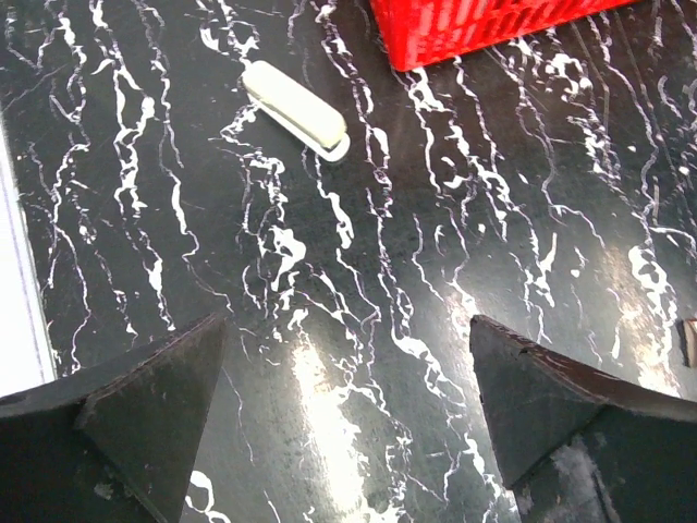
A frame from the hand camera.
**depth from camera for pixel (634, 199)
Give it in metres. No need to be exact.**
approximately 0.38 m

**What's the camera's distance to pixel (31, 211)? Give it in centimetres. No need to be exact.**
approximately 40 cm

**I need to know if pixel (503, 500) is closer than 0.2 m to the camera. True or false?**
false

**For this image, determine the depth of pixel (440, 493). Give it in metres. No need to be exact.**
approximately 0.36 m

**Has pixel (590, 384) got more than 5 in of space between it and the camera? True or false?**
false

